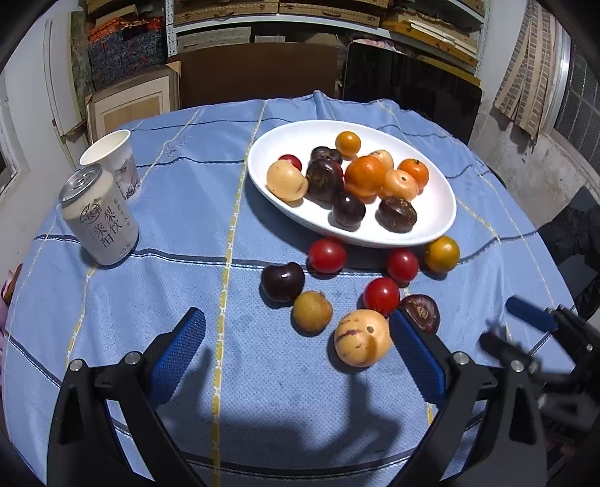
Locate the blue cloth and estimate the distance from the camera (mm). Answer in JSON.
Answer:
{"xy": [188, 210], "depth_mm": 230}

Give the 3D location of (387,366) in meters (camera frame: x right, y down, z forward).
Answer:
(0.068, 0.089, 0.146)

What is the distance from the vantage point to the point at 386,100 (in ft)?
1.621

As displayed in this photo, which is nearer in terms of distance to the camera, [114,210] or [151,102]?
[114,210]

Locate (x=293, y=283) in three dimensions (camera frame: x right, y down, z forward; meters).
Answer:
(-0.002, 0.026, 0.162)

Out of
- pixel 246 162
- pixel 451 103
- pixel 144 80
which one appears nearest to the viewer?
pixel 246 162

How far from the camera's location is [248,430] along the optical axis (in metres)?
0.114

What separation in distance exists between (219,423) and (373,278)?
17.0 centimetres

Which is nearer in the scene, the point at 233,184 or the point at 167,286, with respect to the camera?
the point at 167,286

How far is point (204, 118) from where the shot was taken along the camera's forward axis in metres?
0.408

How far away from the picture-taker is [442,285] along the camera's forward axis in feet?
0.636

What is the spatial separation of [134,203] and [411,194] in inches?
13.11

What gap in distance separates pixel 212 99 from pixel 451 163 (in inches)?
44.97

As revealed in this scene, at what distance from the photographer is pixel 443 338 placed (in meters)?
0.160

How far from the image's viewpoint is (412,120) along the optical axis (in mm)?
483

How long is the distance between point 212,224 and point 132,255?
0.304ft

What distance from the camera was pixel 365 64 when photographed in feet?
7.773

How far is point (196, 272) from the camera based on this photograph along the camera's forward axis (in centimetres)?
18.7
